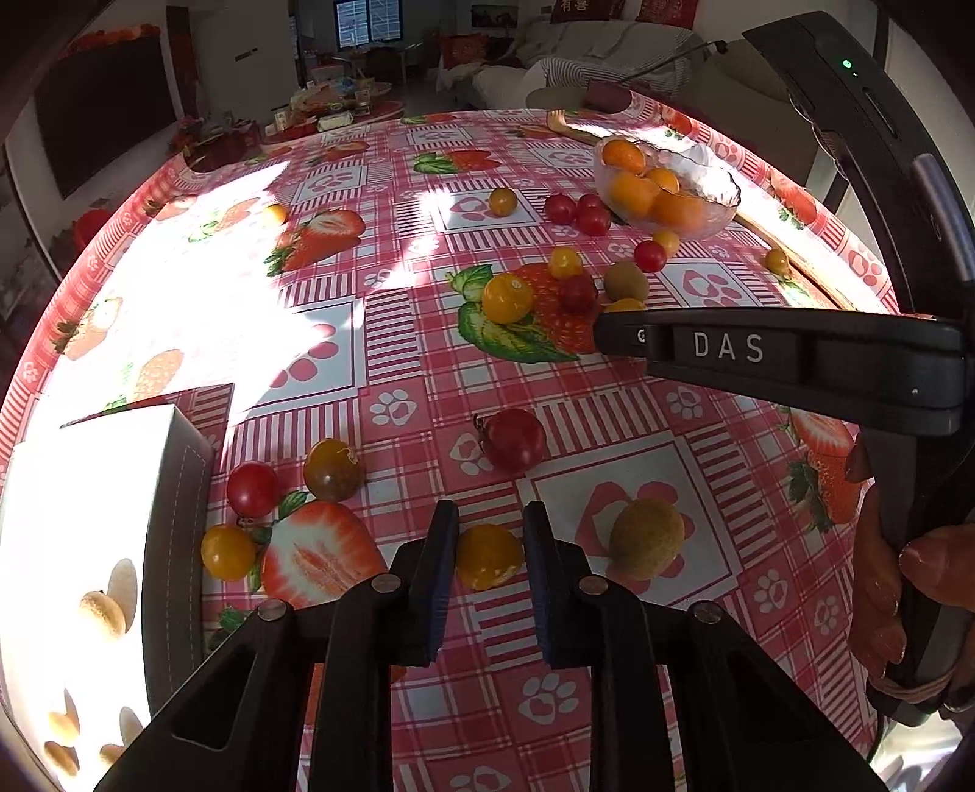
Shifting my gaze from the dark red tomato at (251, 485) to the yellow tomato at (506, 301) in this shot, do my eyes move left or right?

right

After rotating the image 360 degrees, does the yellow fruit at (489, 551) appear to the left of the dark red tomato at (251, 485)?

no

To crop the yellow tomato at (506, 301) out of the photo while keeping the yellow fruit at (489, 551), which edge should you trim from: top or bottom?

top

